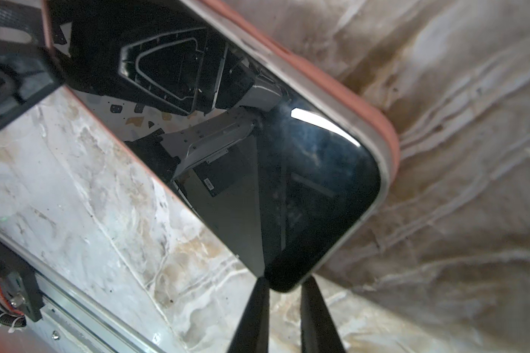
TCP correction for the phone near (231, 79): Left by 1in, up by 3in
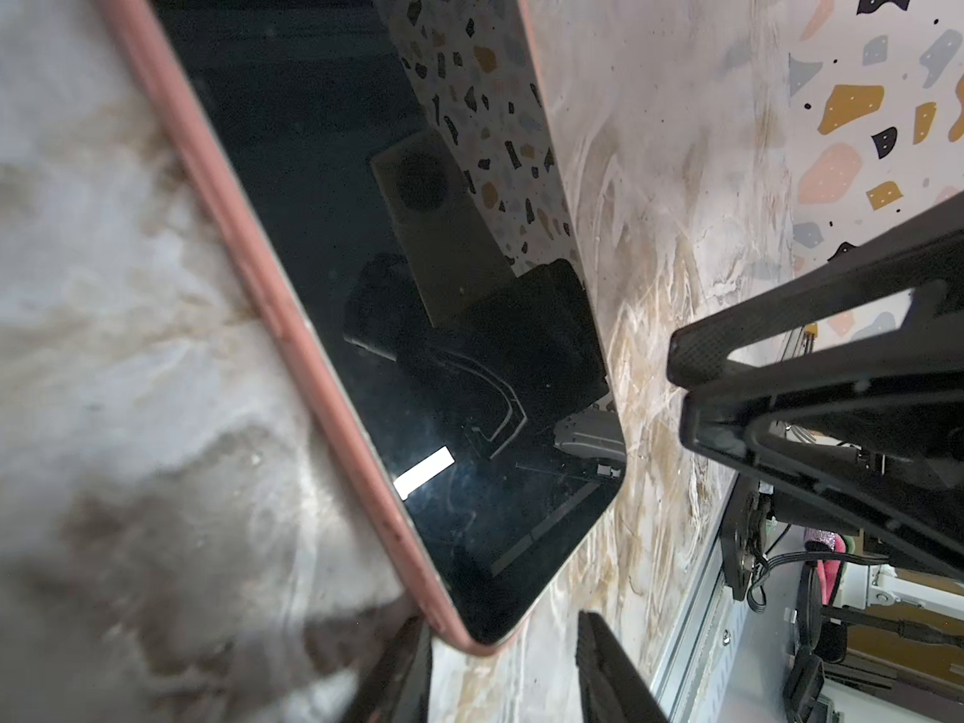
TCP correction for the pink phone case near (217, 199): Left by 2in, up by 3in
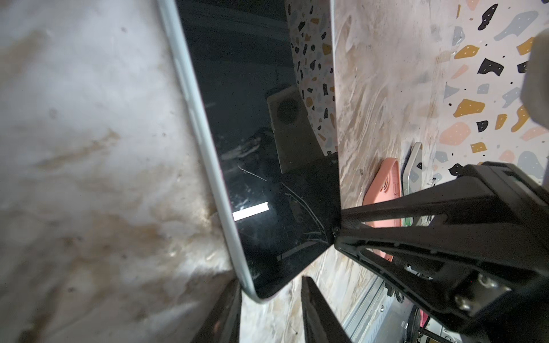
TCP correction for the phone near (273, 174): Right by 0in, up by 2in
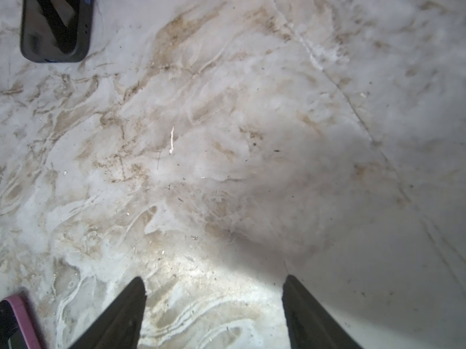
TCP correction for the phone near (4, 328): Left by 8in, down by 5in
